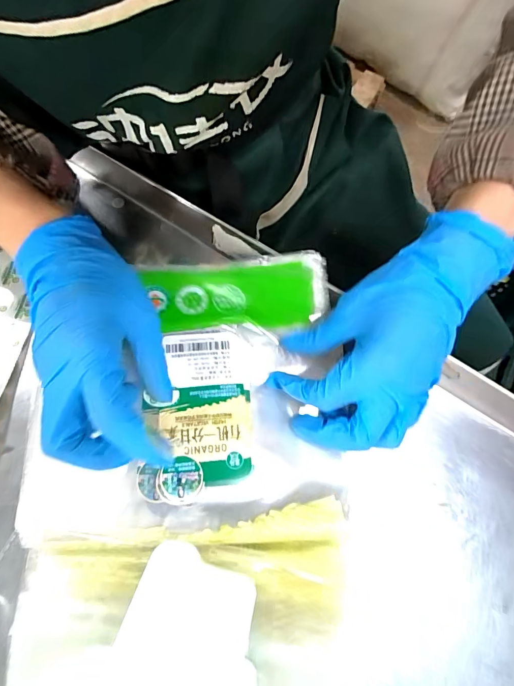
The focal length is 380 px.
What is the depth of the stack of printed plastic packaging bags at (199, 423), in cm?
26.4
